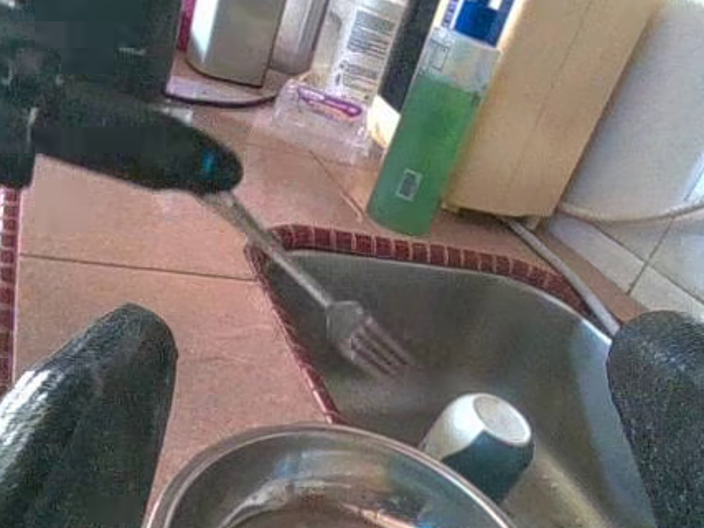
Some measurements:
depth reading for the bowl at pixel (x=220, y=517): 23.5 cm.
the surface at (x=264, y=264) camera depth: 47.5 cm.
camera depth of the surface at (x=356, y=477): 26.4 cm.
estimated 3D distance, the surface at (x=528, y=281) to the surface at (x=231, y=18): 50.5 cm.
